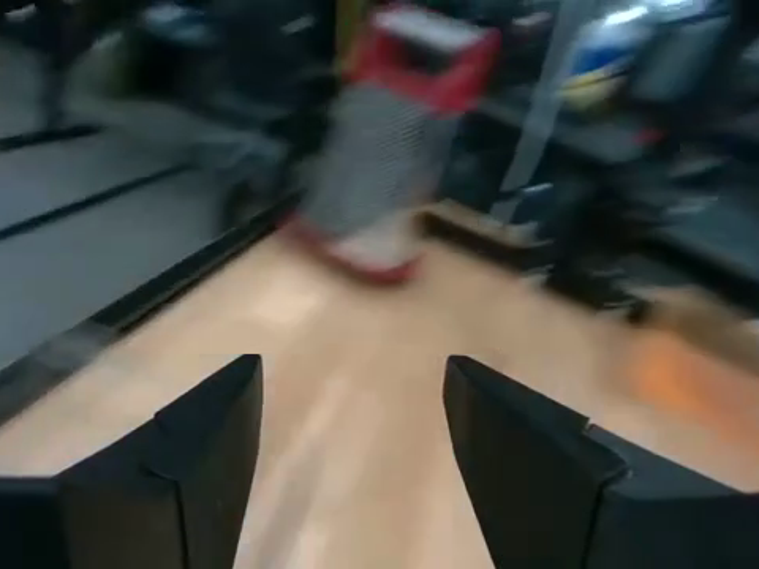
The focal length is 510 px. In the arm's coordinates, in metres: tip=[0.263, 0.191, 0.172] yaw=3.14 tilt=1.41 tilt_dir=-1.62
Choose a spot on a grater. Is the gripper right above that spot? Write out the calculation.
Grater: at (388, 135)
Where the gripper would land: below the picture
Error right in the picture ≈ 0.081 m
Error up in the picture ≈ 0.428 m
Picture right, in the arm's axes = (cos(yaw), sin(yaw)) = (cos(3.14), sin(3.14)) = (-1.000, 0.002)
Picture up, in the arm's axes = (-sin(yaw), cos(yaw)) = (-0.002, -1.000)
Move = error right × picture right + error up × picture up = 0.081 × (-1.000, 0.002) + 0.428 × (-0.002, -1.000) = (-0.082, -0.428) m
Target = tip + move = (0.263, 0.191) + (-0.082, -0.428) = (0.181, -0.237) m
Length of the move = √((-0.082)² + (-0.428)²) = 0.436 m
Lined up (within 0.02 m)? 0.436 ≥ 0.02, so no
